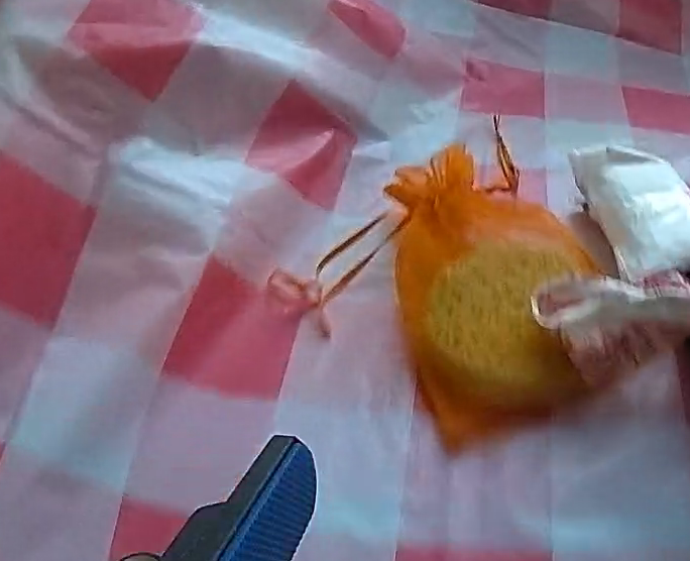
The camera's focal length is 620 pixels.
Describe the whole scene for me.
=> A sheer orange drawstring pouch with something round and yellowish inside lies on a shiny red and white checked cloth. To its right are a white packet and a blurry whitish item with reddish markings. A dark gripper finger with a blue ridged pad reaches in from the bottom edge.
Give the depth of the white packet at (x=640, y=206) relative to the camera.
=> 10.4 in.
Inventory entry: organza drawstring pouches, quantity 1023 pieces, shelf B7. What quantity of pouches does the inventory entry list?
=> 1023 pieces
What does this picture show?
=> It shows a see-through orange drawstring bag and some whitish items on a red and white checked covering, with part of a gripper in view.
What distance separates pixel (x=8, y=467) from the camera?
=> 8.5 in.
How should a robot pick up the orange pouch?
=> Grip it gently by the gathered neck, keeping clear of the loose drawstrings.
